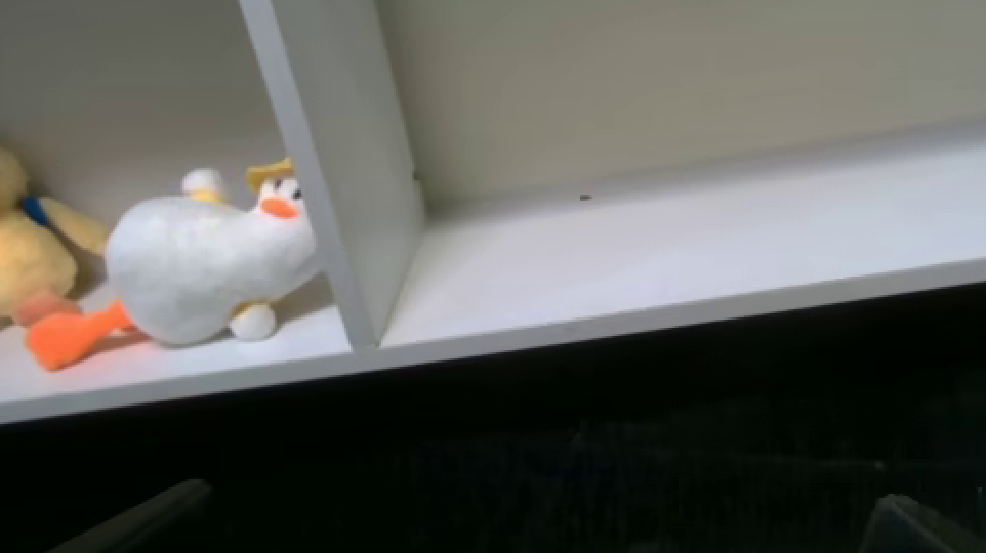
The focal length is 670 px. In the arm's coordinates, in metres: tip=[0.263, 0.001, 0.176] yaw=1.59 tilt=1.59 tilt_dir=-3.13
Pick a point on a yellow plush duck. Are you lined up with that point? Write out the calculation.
Yellow plush duck: at (11, 269)
Where the gripper would land if it went straight down: below the image
Error right in the image ≈ -0.330 m
Error up in the image ≈ 0.274 m
Image right, in the arm's axes = (cos(yaw), sin(yaw)) = (cos(1.59), sin(1.59)) = (-0.019, 1.000)
Image up, in the arm's axes = (-sin(yaw), cos(yaw)) = (-1.000, -0.019)
Move = error right × image right + error up × image up = -0.330 × (-0.019, 1.000) + 0.274 × (-1.000, -0.019) = (-0.268, -0.335) m
Goal = tip + move = (0.263, 0.001) + (-0.268, -0.335) = (-0.005, -0.334) m
Distance to move = √((-0.268)² + (-0.335)²) = 0.429 m
Lined up (within 0.02 m)? 0.429 ≥ 0.02, so no
